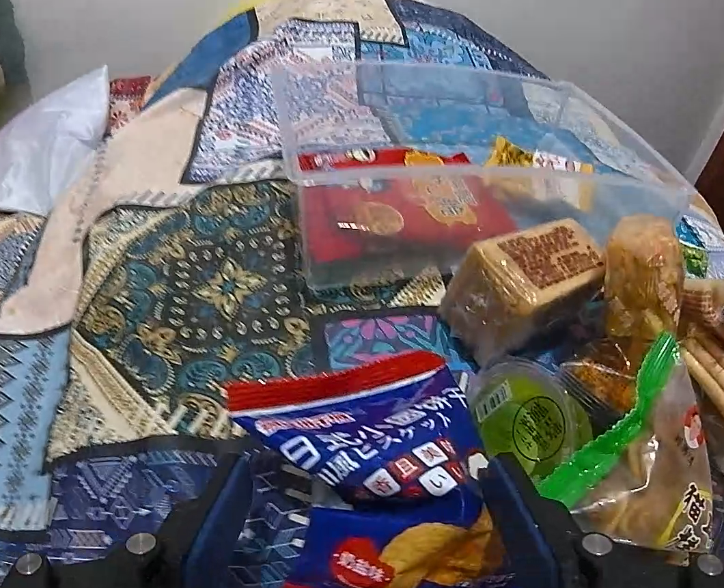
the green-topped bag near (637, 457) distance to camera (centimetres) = 10.5
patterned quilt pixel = (166, 293)
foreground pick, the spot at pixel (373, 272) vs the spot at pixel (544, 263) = spot at pixel (544, 263)
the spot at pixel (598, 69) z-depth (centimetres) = 133.7
